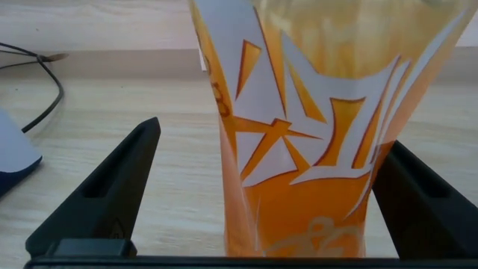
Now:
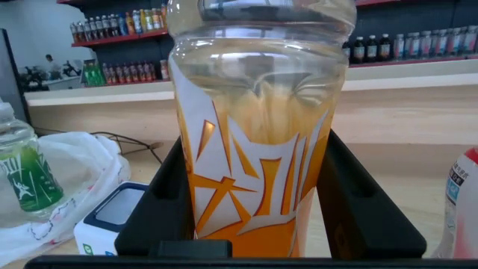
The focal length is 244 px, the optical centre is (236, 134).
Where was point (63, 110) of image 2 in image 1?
out of view
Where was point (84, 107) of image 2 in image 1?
out of view
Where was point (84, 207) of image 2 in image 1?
out of view
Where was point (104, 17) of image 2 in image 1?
out of view
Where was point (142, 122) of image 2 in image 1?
[28, 20]
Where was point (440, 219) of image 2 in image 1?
out of view
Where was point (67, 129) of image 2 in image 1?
out of view
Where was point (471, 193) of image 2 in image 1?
out of view
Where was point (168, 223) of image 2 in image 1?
on the gripper
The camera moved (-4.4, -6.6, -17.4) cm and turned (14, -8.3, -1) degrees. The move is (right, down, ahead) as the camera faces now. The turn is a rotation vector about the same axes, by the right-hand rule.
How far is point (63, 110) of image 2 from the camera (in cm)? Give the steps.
In image 1: out of view, so can't triangulate
Depth by eye ≈ 84.7 cm
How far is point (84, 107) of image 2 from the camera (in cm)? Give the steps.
In image 1: out of view, so can't triangulate
Depth by eye ≈ 81.5 cm
